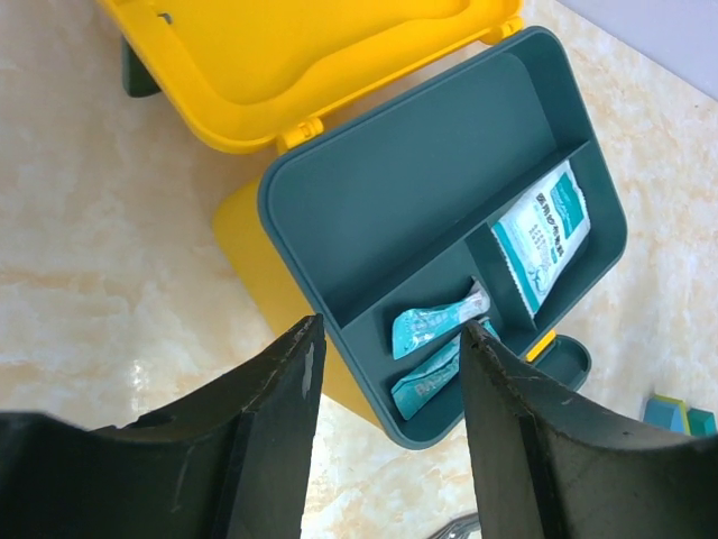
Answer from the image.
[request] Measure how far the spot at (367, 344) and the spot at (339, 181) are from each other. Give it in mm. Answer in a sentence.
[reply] The spot at (367, 344) and the spot at (339, 181) are 83 mm apart.
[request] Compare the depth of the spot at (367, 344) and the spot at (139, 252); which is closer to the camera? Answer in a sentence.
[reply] Of the spot at (367, 344) and the spot at (139, 252), the lower depth value goes to the spot at (367, 344).
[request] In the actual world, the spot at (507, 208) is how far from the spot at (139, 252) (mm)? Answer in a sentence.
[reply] Going straight from the spot at (507, 208) to the spot at (139, 252) covers 218 mm.
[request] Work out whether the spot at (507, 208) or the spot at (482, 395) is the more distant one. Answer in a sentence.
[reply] As for the spot at (507, 208) and the spot at (482, 395), the farther away is the spot at (507, 208).
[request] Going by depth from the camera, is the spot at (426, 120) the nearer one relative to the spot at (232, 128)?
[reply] No.
